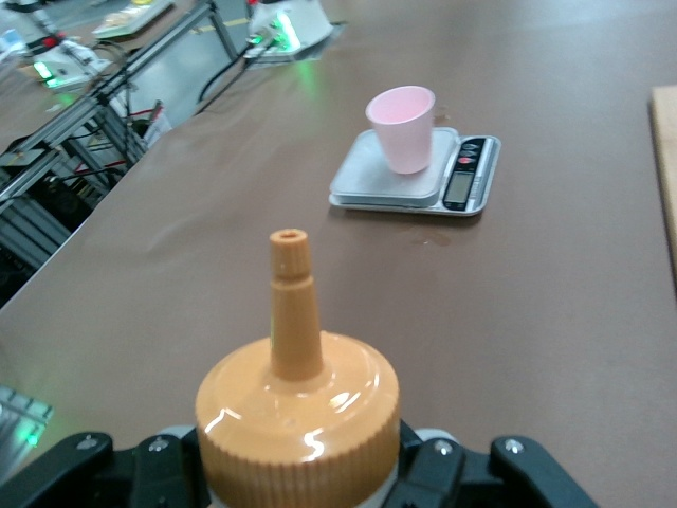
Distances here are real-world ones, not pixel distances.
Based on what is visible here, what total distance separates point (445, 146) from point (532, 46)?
1.105ft

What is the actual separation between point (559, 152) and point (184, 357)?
20.67 inches

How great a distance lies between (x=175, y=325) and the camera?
0.515 meters

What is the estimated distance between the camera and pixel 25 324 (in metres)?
0.606

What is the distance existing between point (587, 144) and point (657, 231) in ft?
0.514

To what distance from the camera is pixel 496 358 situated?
37.1 centimetres

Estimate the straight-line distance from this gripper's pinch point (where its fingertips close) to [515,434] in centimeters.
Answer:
24.4

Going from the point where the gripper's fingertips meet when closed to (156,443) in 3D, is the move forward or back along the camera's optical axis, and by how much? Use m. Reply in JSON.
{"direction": "back", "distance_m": 0.057}

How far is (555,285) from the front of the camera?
40.1 cm

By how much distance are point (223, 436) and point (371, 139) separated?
54.5cm

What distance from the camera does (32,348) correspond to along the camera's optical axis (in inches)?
22.30

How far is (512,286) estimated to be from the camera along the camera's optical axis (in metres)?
0.414

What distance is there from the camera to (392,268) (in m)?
0.474

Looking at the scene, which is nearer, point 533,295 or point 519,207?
point 533,295

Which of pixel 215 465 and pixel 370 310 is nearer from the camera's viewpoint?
pixel 215 465

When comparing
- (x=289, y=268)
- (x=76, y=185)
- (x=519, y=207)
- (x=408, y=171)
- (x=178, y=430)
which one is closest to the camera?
(x=289, y=268)

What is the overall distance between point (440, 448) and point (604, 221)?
0.423 meters

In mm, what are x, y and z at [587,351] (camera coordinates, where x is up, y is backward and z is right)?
(-83, -352, 213)

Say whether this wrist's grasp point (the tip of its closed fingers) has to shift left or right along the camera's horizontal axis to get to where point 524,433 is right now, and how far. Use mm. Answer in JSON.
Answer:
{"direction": "right", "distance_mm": 157}

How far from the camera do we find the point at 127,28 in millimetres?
1584

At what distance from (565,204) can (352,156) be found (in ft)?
0.910

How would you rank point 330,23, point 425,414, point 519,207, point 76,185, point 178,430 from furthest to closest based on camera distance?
point 76,185
point 330,23
point 519,207
point 425,414
point 178,430

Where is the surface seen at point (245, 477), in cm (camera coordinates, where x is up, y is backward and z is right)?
(-4.9, -9.0, -2.1)

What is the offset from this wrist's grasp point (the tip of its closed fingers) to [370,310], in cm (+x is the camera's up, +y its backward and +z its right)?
(0.1, -28.1, 4.3)

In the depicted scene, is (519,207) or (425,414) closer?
(425,414)

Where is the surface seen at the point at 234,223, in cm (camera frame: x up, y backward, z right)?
(4.8, -61.6, -16.1)

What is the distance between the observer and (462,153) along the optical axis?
537mm
